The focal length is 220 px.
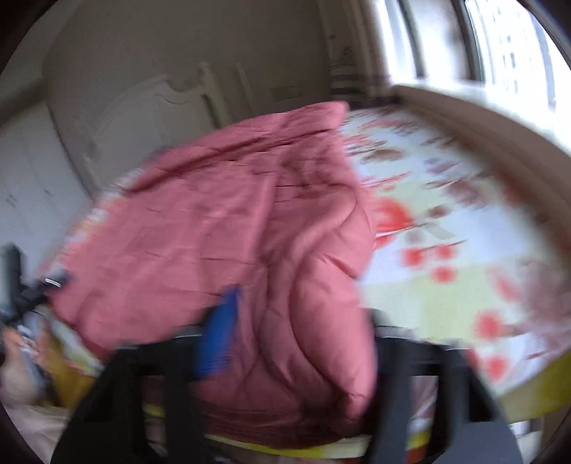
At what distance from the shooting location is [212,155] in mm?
340

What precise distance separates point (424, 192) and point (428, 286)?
0.112 metres

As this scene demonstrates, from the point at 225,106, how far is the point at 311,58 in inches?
22.59

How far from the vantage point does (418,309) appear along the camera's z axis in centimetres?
10.9

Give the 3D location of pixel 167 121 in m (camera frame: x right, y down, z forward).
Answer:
(-0.802, -0.761, 1.167)

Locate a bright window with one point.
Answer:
[499,53]

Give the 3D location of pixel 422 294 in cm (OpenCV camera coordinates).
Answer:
(8.3, 3.7, 11.4)

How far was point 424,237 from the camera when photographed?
0.146 metres

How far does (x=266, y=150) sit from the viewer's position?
31.8 cm

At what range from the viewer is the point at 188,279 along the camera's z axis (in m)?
0.154

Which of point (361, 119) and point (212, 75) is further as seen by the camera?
point (212, 75)

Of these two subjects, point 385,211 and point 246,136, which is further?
point 246,136

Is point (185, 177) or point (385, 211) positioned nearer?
point (385, 211)

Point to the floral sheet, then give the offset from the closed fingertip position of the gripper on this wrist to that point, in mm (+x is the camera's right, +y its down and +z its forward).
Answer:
[446,250], offset (114, -26, 1)

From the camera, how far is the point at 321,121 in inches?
12.63

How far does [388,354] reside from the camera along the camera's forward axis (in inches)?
2.67

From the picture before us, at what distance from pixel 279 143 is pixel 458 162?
0.258m

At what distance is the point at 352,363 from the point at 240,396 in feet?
0.171

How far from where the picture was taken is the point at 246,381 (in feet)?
0.270
